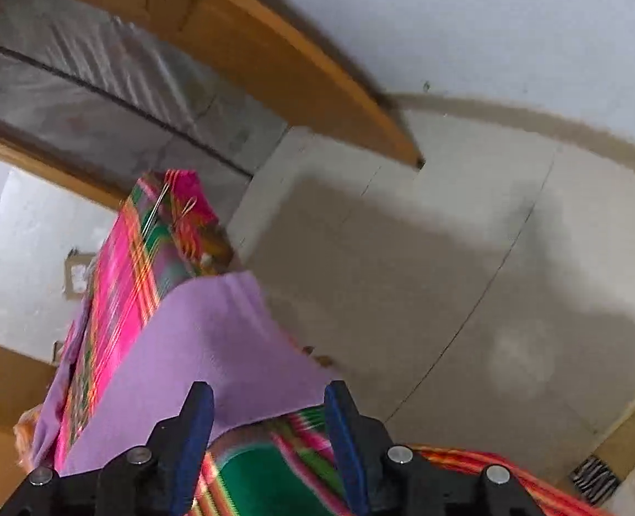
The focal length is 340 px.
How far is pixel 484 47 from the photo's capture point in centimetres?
65.7

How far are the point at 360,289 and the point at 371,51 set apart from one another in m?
0.834

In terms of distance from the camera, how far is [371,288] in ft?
3.358

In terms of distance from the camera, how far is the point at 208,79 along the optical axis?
1551 millimetres

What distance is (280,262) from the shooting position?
4.583ft

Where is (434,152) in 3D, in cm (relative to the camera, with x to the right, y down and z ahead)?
(39.8, -36.0, 106.2)

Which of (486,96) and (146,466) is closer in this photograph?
(146,466)

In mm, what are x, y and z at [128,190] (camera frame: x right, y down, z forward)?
(-953, -377, 1536)

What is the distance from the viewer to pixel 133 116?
1.433 m

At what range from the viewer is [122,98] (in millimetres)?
1369

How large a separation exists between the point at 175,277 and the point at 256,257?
1.310 m

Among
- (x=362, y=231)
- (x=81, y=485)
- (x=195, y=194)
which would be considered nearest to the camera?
(x=81, y=485)

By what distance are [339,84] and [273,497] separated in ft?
3.041

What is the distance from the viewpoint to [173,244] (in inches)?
11.81

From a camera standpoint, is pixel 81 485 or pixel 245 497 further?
pixel 245 497

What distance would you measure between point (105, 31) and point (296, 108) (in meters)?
1.082

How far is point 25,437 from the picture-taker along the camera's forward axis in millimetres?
727

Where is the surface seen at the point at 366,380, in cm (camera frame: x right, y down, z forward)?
(14.3, 33.4, 89.3)

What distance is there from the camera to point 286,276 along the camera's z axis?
133.7cm

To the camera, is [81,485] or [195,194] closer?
[81,485]

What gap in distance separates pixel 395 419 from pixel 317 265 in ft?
2.044

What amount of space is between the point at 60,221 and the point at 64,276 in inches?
11.10

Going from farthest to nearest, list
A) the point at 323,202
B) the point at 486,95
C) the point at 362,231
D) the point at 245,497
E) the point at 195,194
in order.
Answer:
1. the point at 323,202
2. the point at 362,231
3. the point at 486,95
4. the point at 195,194
5. the point at 245,497
